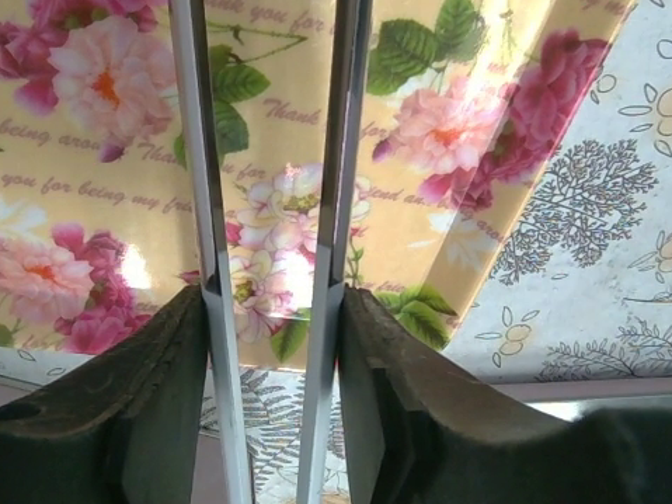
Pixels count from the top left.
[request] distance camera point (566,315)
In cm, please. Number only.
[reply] 23.3
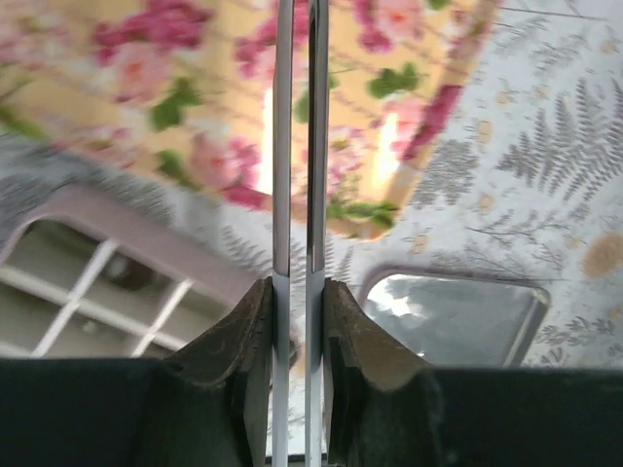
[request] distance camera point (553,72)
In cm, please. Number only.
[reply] 30.7
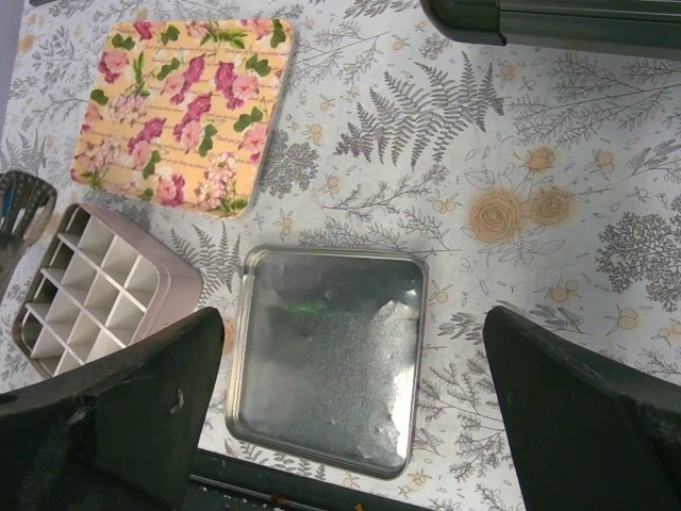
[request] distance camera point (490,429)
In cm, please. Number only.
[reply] 34.5
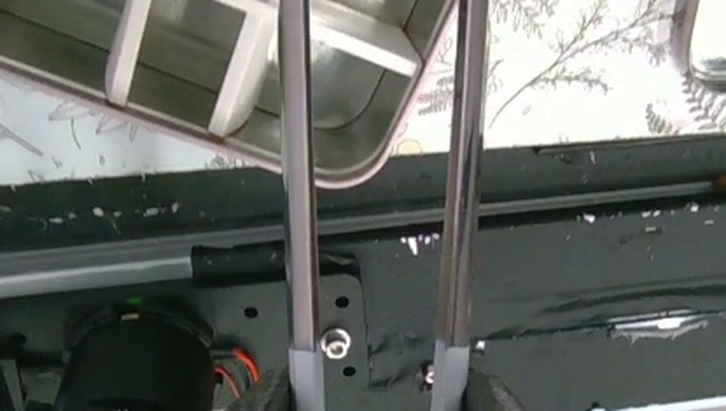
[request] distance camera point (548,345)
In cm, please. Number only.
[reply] 36.5
